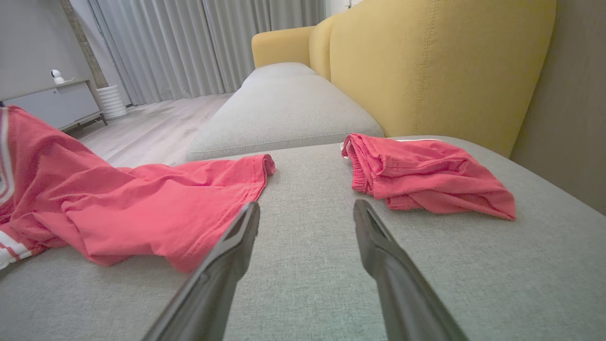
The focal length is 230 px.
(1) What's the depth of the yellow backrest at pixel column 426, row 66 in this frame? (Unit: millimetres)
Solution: 483 millimetres
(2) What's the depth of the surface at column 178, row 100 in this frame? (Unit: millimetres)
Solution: 3335 millimetres
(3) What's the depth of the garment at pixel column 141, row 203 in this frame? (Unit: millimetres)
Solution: 259 millimetres
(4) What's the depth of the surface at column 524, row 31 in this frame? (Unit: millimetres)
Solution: 440 millimetres
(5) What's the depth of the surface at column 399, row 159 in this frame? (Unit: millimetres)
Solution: 226 millimetres
